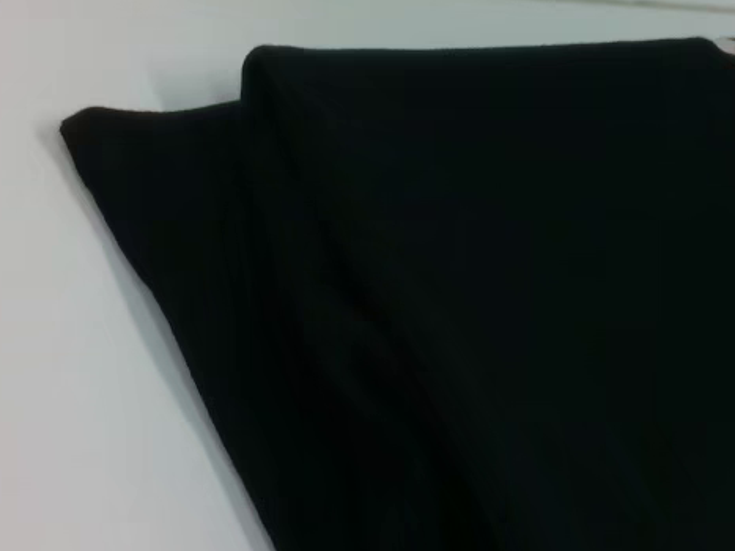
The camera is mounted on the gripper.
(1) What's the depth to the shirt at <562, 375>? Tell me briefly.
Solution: Seen from the camera, the shirt at <562, 375> lies at a depth of 274 millimeters.
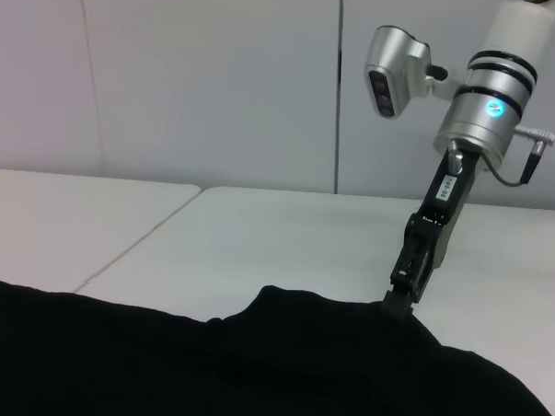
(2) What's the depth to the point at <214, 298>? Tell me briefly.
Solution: Seen from the camera, the point at <214, 298> lies at a depth of 529 millimeters.
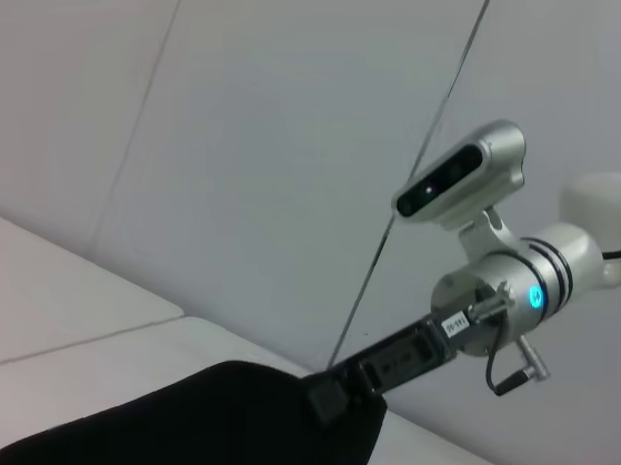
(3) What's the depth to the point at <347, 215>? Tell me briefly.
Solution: Seen from the camera, the point at <347, 215> lies at a depth of 867 millimeters.
